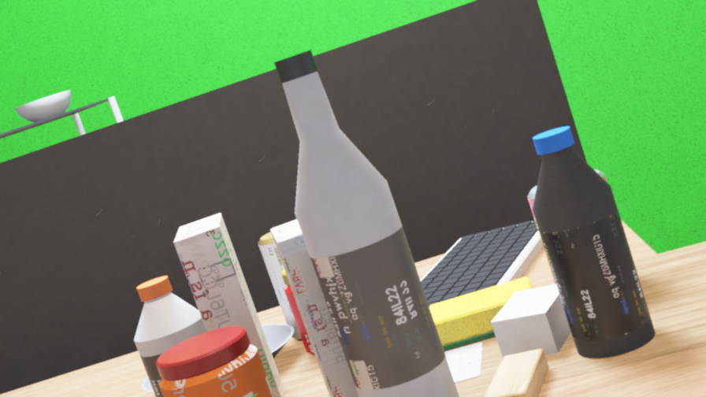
Prompt: Which one's further back, the bottle seen at column 588, row 252 or the sponge seen at column 473, row 313? Answer in a sentence.
Response: Measured from the camera, the farther of the bottle seen at column 588, row 252 and the sponge seen at column 473, row 313 is the sponge.

Prompt: distance from camera to the jar seen at column 214, row 366? Answer in a sentence.
Response: Relative to the camera, the jar seen at column 214, row 366 sits at a depth of 82.6 cm.

Prompt: Depth estimate for the spot at column 561, row 310, please. Answer in a sentence.
Response: Looking through the camera, the spot at column 561, row 310 is about 90.7 cm away.

